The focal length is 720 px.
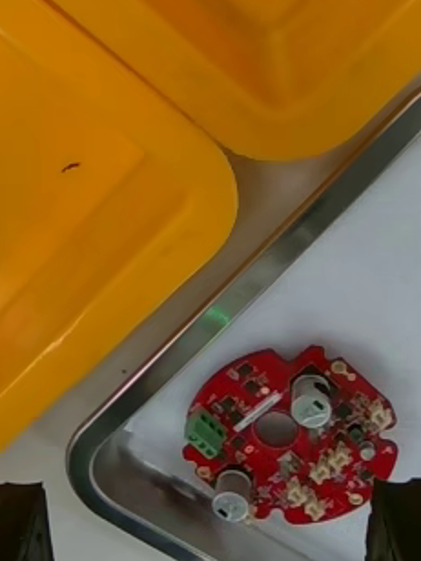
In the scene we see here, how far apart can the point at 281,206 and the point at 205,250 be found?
0.076m

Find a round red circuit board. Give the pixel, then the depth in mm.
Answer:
(292, 458), 330 mm

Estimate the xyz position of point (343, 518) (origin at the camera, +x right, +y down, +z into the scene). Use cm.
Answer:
(6.4, 11.3, 36.7)

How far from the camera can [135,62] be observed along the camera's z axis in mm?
179

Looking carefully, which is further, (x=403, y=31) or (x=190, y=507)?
(x=190, y=507)

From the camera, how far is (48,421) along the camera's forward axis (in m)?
0.341

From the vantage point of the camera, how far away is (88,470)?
12.50 inches

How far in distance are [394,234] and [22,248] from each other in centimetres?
14.6

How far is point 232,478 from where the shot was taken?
336 mm

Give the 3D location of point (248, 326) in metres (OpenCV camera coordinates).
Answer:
(0.016, 0.018, 0.305)

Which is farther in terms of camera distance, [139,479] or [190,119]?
[139,479]

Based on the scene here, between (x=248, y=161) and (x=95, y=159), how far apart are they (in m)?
0.058

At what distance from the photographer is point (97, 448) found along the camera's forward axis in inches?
12.26

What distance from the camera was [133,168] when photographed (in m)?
0.267

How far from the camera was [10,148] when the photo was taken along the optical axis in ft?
0.860

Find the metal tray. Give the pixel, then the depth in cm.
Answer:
[394,148], 23.2 cm

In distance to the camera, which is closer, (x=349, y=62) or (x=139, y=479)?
(x=349, y=62)

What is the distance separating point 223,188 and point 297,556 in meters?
0.244

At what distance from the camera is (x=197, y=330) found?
0.274 m
